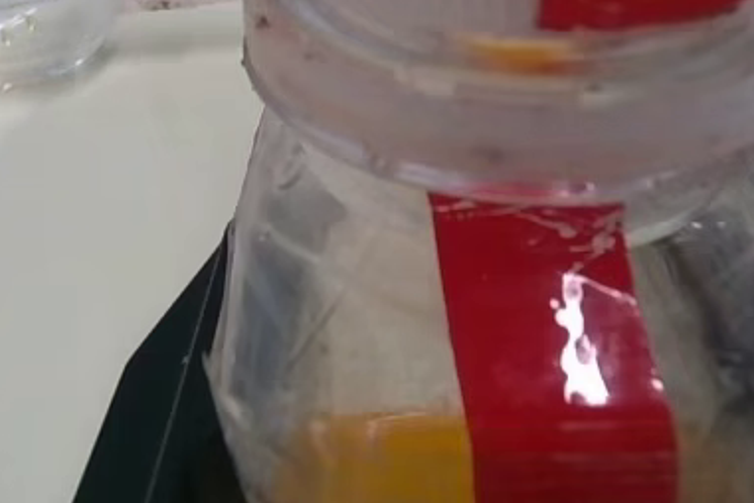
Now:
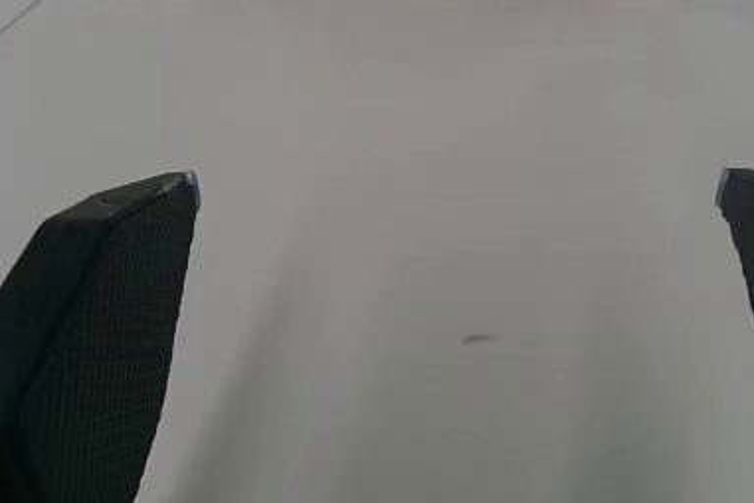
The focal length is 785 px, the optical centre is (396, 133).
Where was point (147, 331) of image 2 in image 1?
on the gripper
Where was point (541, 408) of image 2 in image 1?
out of view
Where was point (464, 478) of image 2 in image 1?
out of view
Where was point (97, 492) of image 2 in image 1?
on the gripper
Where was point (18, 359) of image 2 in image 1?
on the gripper
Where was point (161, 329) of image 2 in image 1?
on the gripper
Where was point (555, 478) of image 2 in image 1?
out of view
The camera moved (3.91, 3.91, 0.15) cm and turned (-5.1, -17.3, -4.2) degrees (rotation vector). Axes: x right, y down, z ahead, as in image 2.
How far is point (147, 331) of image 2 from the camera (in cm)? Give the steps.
Same point in image 1: it moves with the camera, so can't triangulate
Depth by eye ≈ 8.2 cm
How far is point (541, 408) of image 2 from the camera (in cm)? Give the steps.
Same point in image 1: out of view, so can't triangulate
Depth by eye ≈ 17.4 cm
